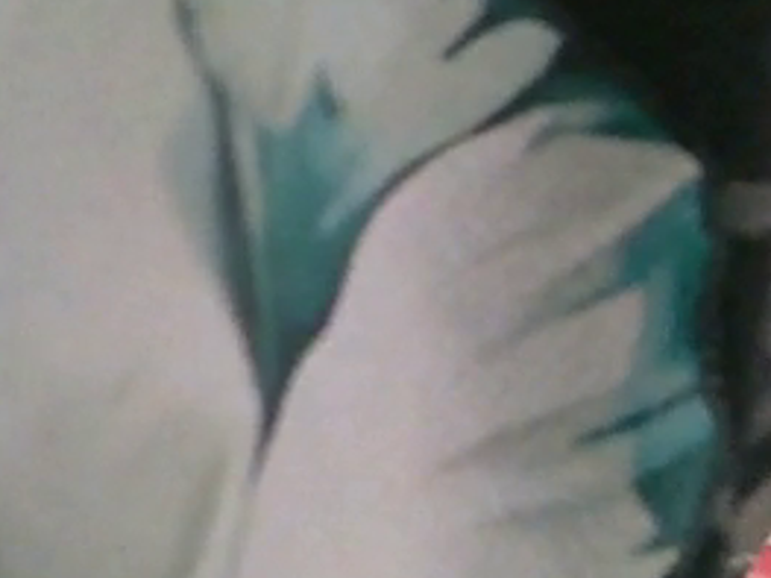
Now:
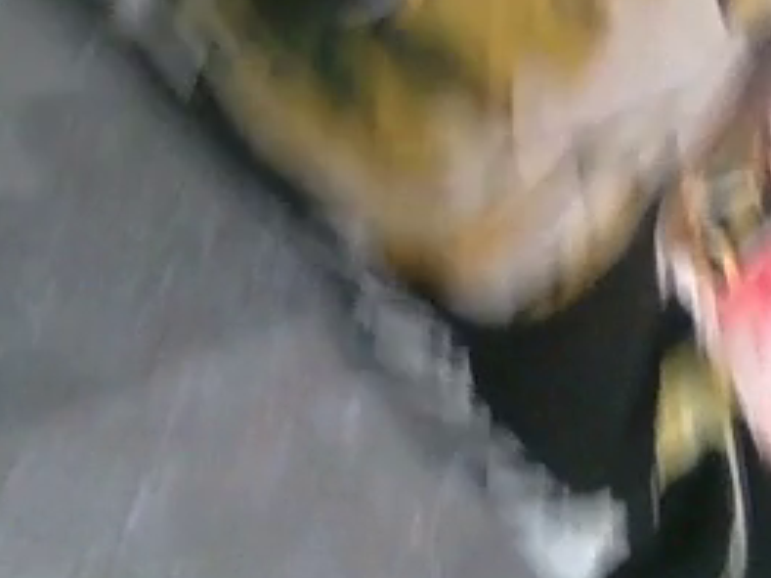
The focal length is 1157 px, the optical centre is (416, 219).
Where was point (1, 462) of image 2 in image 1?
out of view
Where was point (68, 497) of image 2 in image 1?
out of view
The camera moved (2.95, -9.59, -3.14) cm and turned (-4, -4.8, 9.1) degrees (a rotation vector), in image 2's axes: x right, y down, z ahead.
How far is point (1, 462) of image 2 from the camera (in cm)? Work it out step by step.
In image 1: out of view, so can't triangulate
Depth ≈ 10.9 cm
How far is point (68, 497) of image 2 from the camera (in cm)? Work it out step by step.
In image 1: out of view, so can't triangulate
Depth ≈ 11.3 cm
